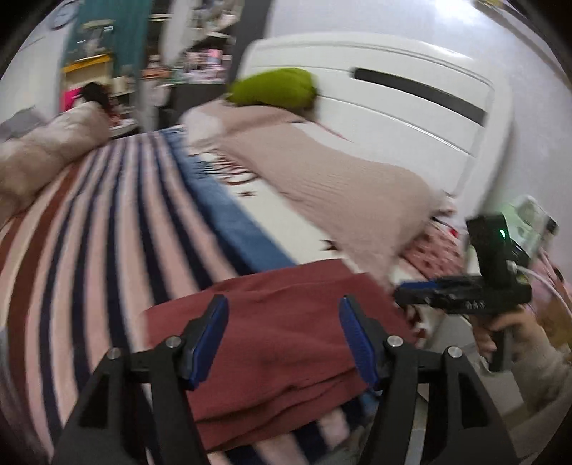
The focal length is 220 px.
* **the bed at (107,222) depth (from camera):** 35.0 cm
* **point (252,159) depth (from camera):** 59.4 cm
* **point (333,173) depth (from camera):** 48.8 cm
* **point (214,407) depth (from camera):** 14.4 cm
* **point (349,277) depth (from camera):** 28.7 cm
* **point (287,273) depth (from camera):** 30.5 cm
